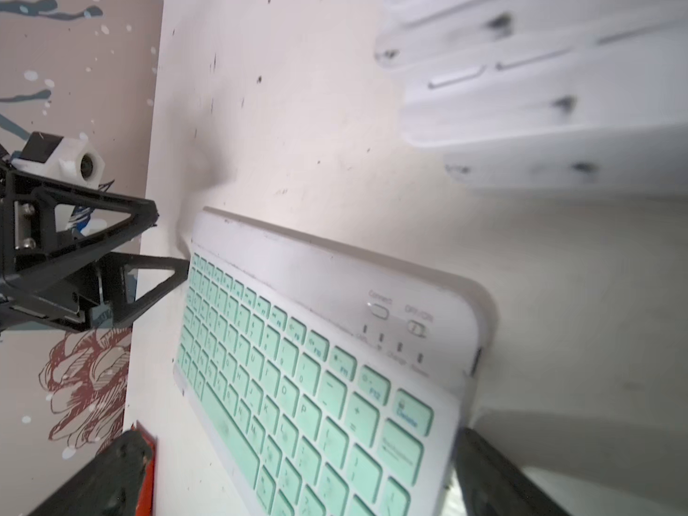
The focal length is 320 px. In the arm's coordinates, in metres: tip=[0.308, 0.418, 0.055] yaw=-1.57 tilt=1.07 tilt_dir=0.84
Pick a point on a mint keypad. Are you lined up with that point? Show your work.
Mint keypad: pixel (289, 377)
Spot straight below the gripper: (373, 426)
Gap right in the picture: about -0.053 m
Gap up in the picture: about 0.009 m
Picture right, in the arm's axes = (cos(yaw), sin(yaw)) = (cos(-1.57), sin(-1.57)) = (0.001, -1.000)
Picture up, in the arm's axes = (-sin(yaw), cos(yaw)) = (1.000, 0.001)
Move = gap right * picture right + gap up * picture up = -0.053 * (0.001, -1.000) + 0.009 * (1.000, 0.001) = (0.009, 0.053) m
Goal = tip + move = (0.308, 0.418) + (0.009, 0.053) = (0.317, 0.471) m
Length of the move = sqrt(0.009^2 + 0.053^2) = 0.054 m
Lined up (within 0.02 m)? 0.054 >= 0.02, so no
